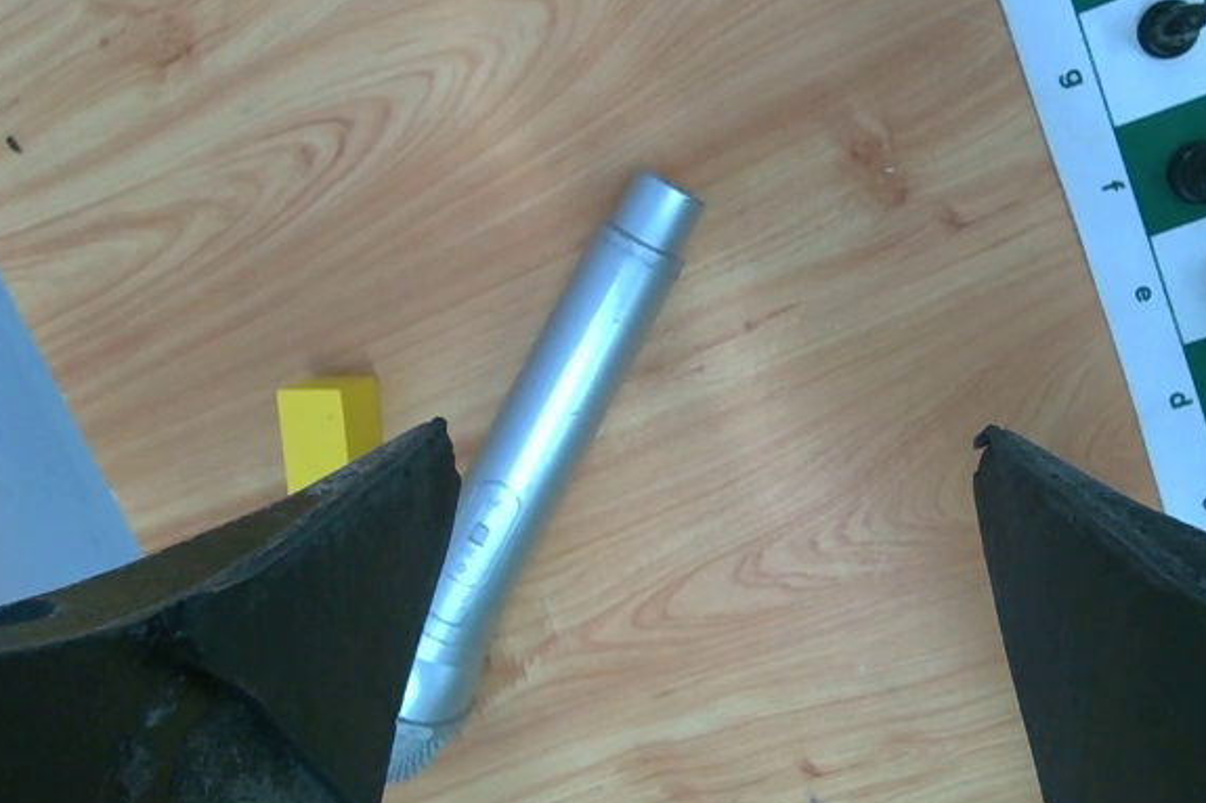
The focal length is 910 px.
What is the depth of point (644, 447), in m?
0.33
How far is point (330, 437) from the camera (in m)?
0.31
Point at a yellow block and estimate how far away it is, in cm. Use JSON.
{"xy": [332, 428], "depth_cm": 31.3}
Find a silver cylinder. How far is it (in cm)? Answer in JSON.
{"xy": [548, 418], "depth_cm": 29.6}
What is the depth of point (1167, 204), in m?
0.29
